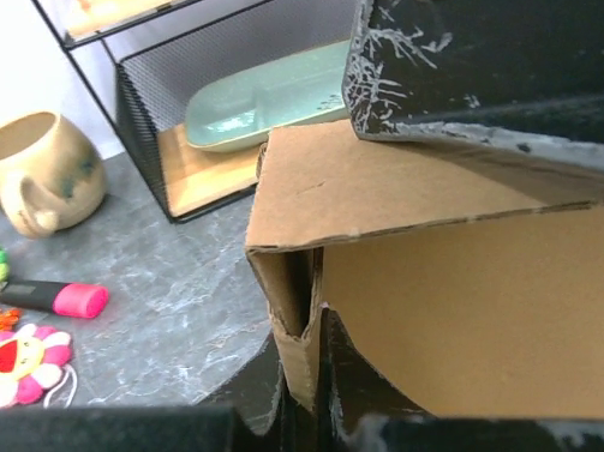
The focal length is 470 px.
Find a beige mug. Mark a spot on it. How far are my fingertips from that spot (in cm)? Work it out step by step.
Where the fingertips would meet: pixel (313, 323), depth: about 14.9 cm
Beige mug: pixel (36, 166), depth: about 38.7 cm
Forward = object depth - fingertip depth = 38.7 - 14.9 = 23.8 cm
Right of the fingertips: about -23.3 cm
Down from the fingertips: about -10.0 cm
Straight-line distance = sqrt(forward^2 + right^2 + down^2) = sqrt(23.8^2 + (-23.3)^2 + (-10.0)^2) = 34.8 cm
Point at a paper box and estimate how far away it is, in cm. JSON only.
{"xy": [506, 285], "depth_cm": 17.1}
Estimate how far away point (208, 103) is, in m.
0.475
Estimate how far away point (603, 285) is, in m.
0.172
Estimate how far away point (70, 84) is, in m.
0.498
